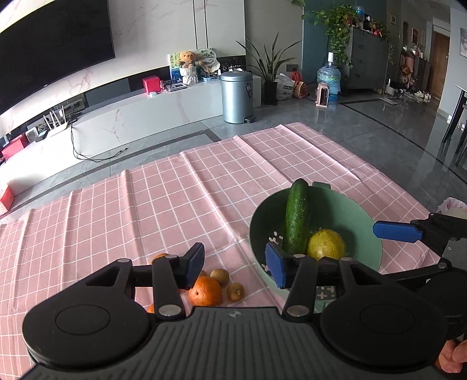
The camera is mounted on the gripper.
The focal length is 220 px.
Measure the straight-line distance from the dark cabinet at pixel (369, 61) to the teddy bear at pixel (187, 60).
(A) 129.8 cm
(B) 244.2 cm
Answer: B
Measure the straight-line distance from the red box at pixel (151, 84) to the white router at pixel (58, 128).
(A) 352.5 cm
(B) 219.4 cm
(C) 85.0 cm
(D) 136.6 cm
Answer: C
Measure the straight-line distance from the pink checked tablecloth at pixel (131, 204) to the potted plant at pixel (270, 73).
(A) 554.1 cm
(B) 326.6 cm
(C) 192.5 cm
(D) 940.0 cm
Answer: C
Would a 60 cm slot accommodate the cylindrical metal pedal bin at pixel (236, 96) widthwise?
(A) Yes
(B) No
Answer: A
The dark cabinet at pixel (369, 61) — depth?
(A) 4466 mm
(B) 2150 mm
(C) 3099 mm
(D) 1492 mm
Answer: B
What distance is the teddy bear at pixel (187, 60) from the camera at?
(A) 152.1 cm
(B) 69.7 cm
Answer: A
